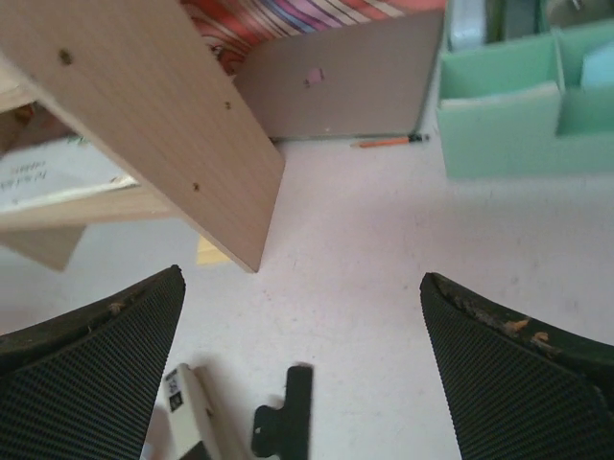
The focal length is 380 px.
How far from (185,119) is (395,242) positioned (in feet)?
0.695

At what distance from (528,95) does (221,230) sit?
0.265m

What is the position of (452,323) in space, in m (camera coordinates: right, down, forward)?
(0.041, 0.025, 0.106)

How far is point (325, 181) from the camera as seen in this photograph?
423 millimetres

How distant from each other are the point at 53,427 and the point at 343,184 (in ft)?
1.182

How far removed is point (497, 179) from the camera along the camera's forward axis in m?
0.343

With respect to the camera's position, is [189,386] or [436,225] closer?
[189,386]

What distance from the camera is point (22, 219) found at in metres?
0.400

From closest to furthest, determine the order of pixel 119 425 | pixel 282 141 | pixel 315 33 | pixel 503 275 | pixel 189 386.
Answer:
pixel 119 425
pixel 503 275
pixel 189 386
pixel 282 141
pixel 315 33

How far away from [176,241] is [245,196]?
0.464 feet

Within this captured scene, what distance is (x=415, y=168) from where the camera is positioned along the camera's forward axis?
38.4cm

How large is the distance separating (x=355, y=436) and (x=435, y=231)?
18.3 centimetres

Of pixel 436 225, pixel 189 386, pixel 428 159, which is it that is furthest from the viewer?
pixel 428 159

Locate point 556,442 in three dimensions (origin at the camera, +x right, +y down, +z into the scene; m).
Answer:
(0.046, 0.038, 0.068)

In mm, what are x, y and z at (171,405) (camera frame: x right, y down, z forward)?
(-111, 141, 310)

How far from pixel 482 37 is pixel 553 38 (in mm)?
59

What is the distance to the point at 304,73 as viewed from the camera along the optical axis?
20.55 inches

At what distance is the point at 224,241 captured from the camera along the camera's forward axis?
1.156 feet

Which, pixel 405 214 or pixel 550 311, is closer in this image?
pixel 550 311

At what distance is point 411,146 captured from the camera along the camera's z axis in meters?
0.401

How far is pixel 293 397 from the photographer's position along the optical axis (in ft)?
1.013

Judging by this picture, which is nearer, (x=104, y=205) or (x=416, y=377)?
(x=416, y=377)

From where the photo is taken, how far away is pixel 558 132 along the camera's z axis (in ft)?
0.961
